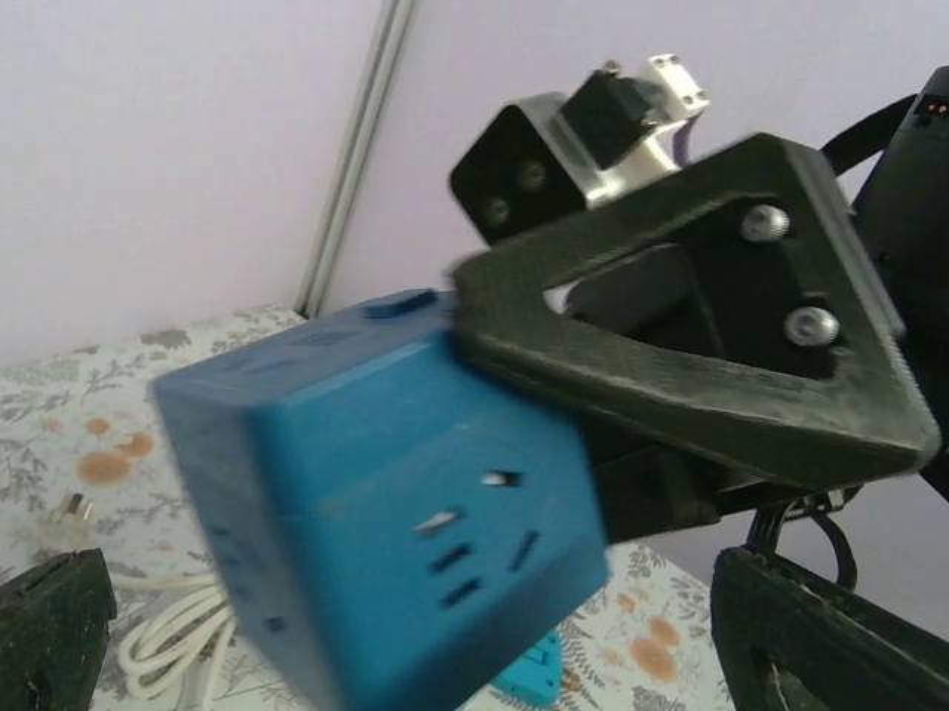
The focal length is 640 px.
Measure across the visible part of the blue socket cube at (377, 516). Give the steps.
Physical size ≈ 6.7 cm
Opposite edges: (220, 576), (581, 439)
Size in pixels = √((581 - 220)² + (576 - 439)²) = 386 px
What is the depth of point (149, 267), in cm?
66.5
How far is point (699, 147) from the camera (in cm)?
61.2
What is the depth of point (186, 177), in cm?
64.0
